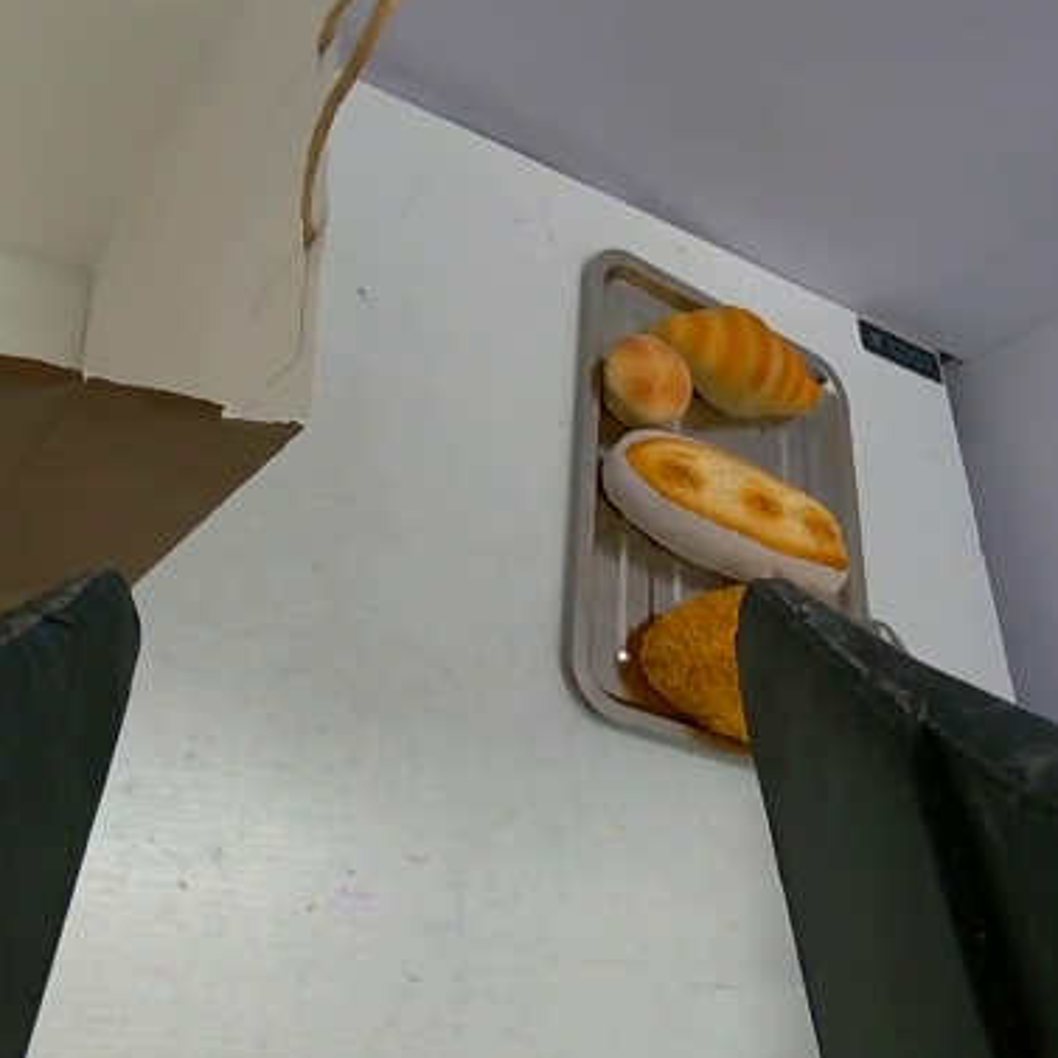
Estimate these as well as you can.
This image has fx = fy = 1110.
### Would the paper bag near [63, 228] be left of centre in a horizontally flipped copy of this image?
No

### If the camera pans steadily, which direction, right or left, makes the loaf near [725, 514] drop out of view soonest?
Left

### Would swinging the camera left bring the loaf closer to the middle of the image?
No

